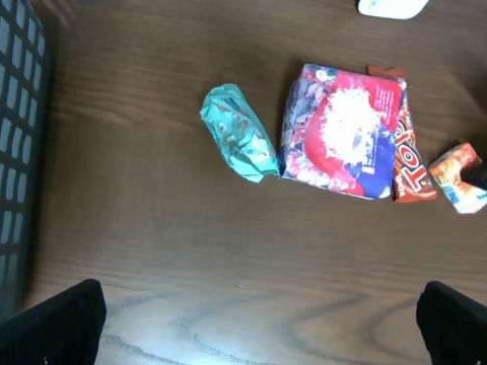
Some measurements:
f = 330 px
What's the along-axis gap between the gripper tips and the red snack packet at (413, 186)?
11.0 in.
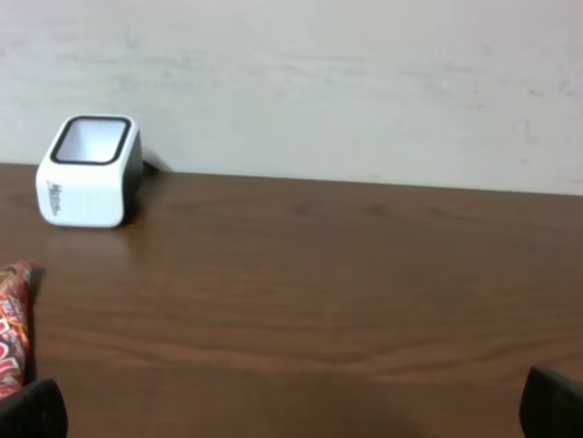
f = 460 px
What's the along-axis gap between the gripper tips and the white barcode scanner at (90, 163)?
15.2 in.
